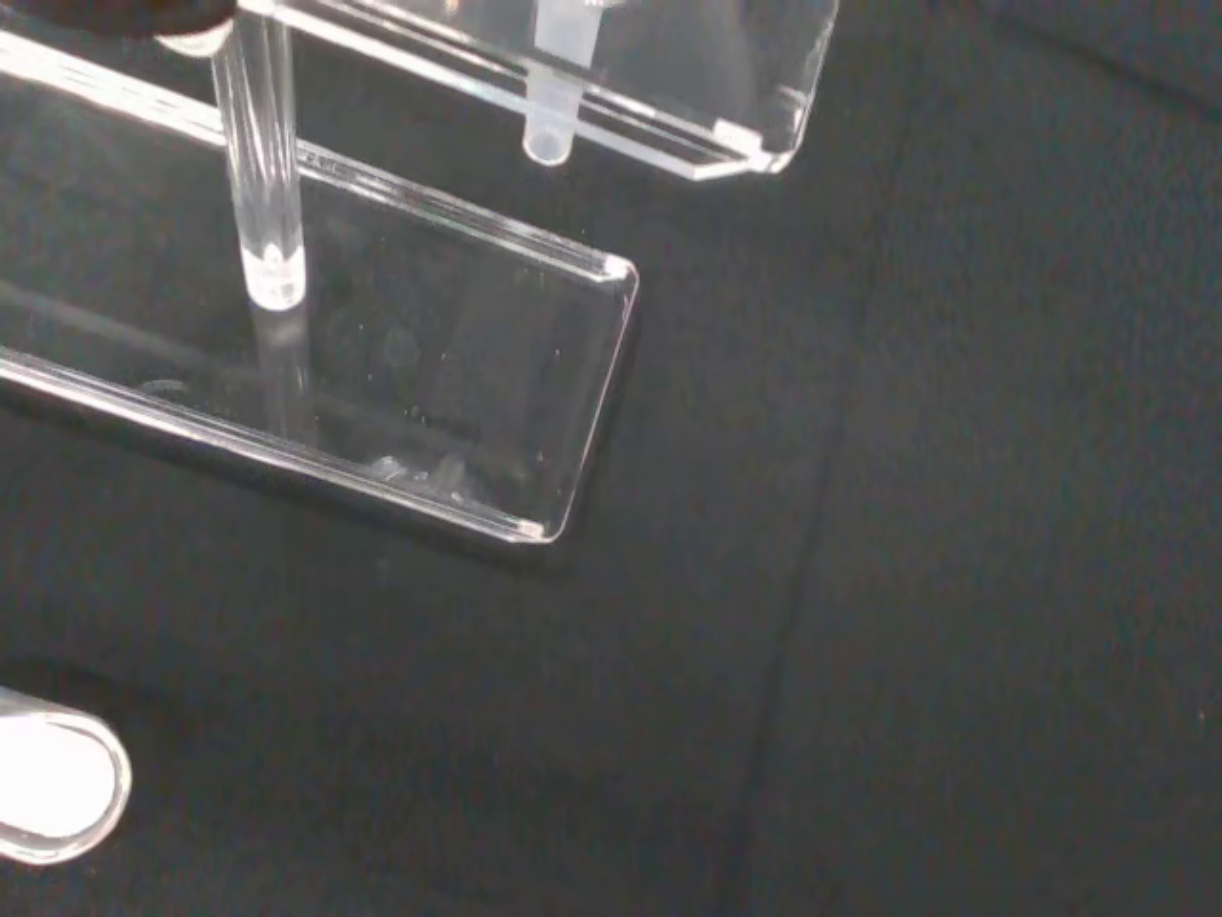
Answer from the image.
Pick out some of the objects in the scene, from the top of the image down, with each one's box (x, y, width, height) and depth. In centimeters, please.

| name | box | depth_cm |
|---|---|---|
| translucent plastic tube | [523, 0, 96, 166] | 16.6 |
| clear plastic tray | [0, 0, 838, 181] | 16.8 |
| translucent plastic tube | [212, 13, 94, 298] | 23.4 |
| clear plastic tray | [0, 31, 638, 512] | 34.5 |
| translucent plastic tube | [0, 688, 132, 177] | 28.3 |

